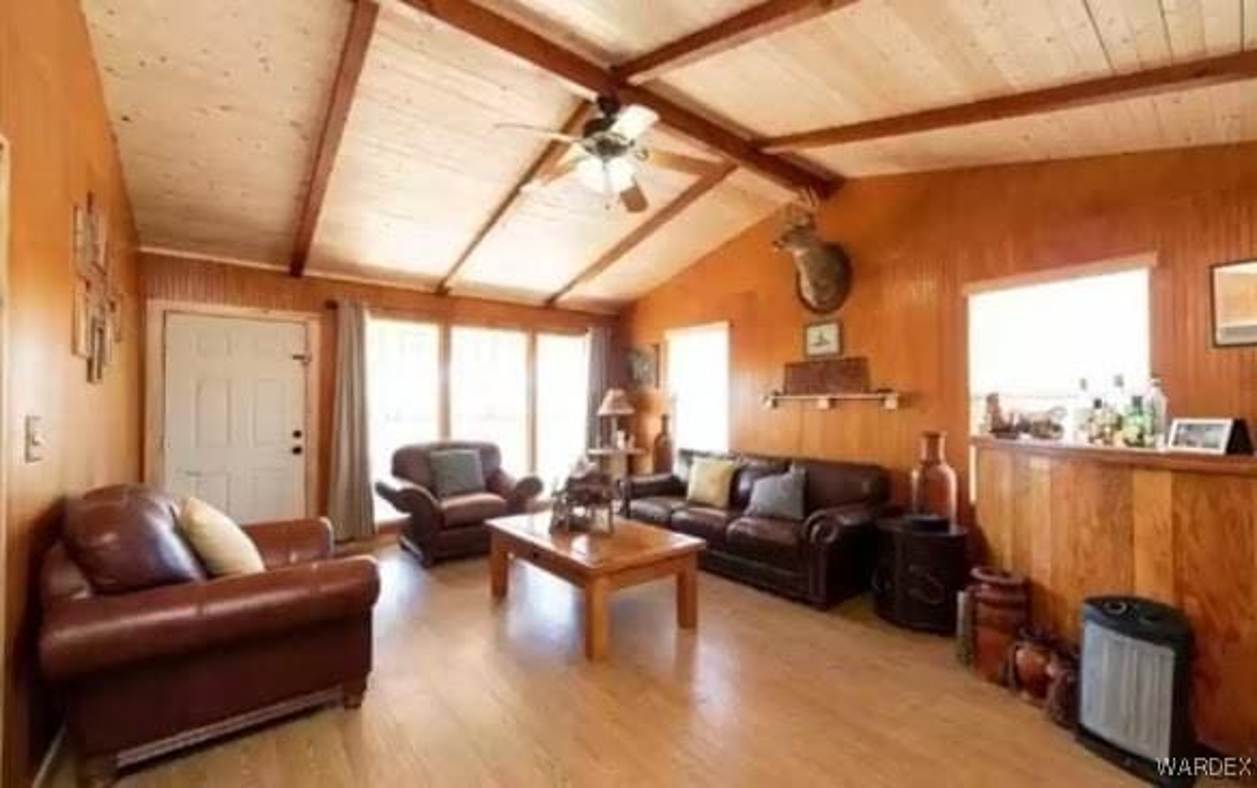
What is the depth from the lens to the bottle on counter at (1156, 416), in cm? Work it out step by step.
Opposite edges: (1154, 375), (1158, 448)
Real span parallel to the image plane ≈ 33.9 cm
Span in pixels = √((1158 - 1154)² + (448 - 375)²) = 73 px
Focal length ≈ 590 px
Distance from the camera = focal length · real span / span in pixels = 590 · 33.9 / 73 = 274.0 cm
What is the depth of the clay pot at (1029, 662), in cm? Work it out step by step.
Opposite edges: (1031, 632), (1031, 700)
Real span parallel to the image plane ≈ 30.1 cm
Span in pixels = 700 - 632 = 68 px
Distance from the camera = focal length · real span / span in pixels = 590 · 30.1 / 68 = 261.2 cm
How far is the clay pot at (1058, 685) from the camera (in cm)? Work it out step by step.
Opposite edges: (1063, 652), (1060, 725)
Real span parallel to the image plane ≈ 30.1 cm
Span in pixels = √((1063 - 1060)² + (725 - 652)²) = 73 px
Distance from the camera = focal length · real span / span in pixels = 590 · 30.1 / 73 = 243.3 cm
